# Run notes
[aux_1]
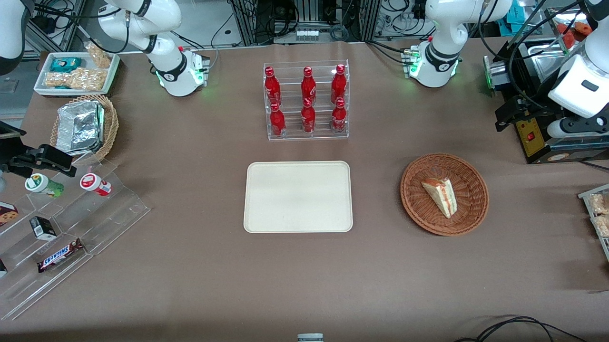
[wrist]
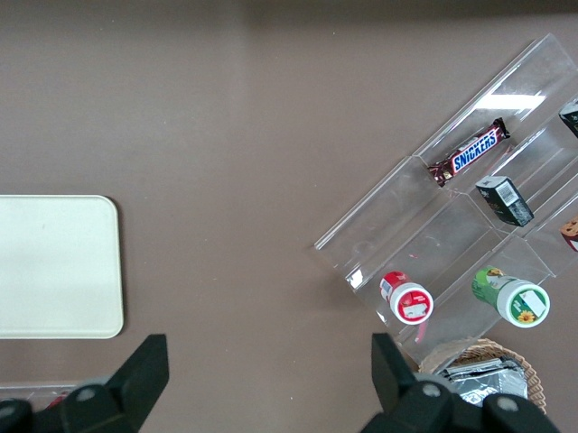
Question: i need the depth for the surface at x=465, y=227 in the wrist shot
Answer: Approx. 62.0cm.

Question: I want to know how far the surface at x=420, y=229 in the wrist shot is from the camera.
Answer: Approx. 61.8cm.

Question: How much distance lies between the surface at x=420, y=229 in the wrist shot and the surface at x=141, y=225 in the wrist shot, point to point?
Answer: Approx. 48.3cm.

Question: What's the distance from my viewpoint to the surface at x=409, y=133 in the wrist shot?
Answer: Approx. 60.3cm.

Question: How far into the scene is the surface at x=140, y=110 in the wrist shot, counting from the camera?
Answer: Approx. 60.2cm.

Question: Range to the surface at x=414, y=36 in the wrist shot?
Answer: Approx. 58.4cm.

